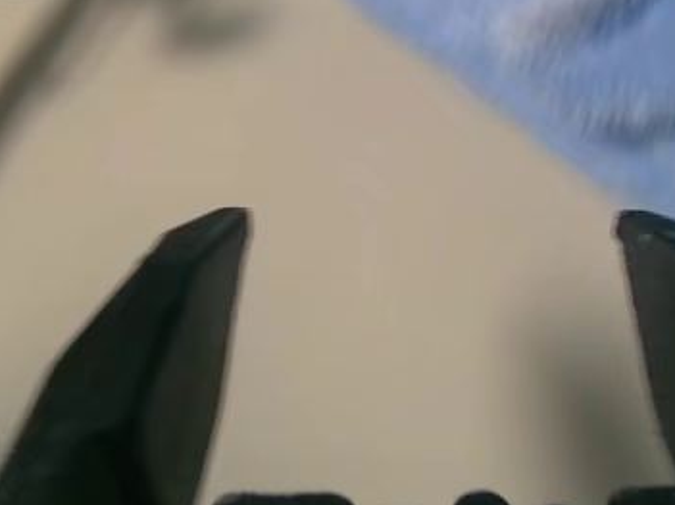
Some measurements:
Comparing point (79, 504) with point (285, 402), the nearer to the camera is point (79, 504).
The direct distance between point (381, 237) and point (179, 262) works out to 10 cm.
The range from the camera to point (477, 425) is 16 cm.
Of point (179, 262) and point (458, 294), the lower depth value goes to point (179, 262).
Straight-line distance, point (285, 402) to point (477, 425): 5 cm.
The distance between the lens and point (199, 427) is 10 cm.
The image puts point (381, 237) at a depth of 19 cm.
